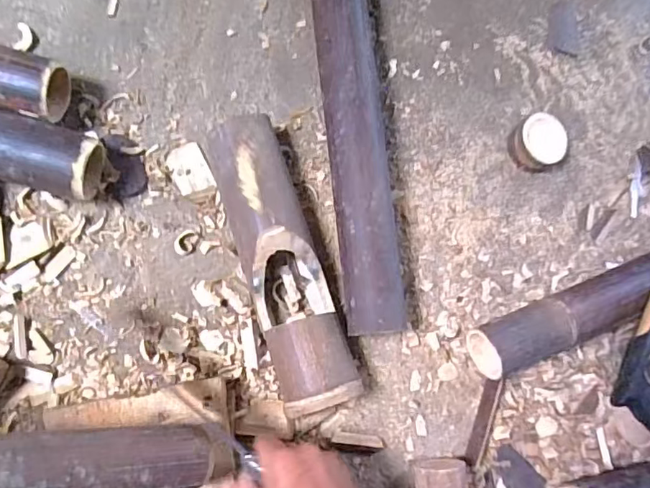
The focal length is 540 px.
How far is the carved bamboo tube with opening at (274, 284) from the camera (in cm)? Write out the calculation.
Edges: (230, 119), (326, 410)
Actual size ≈ 32.2 cm
Apparent size = √((326 − 230)² + (410 − 119)²) = 306 px
Depth = focal length × actual size ÷ apparent size = 540 × 32.2 ÷ 306 = 56.8 cm
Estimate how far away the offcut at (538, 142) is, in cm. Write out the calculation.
Edges: (508, 141), (569, 141)
Actual size ≈ 7.3 cm
Apparent size = 569 − 508 = 61 px
Depth = focal length × actual size ÷ apparent size = 540 × 7.3 ÷ 61 = 64.6 cm
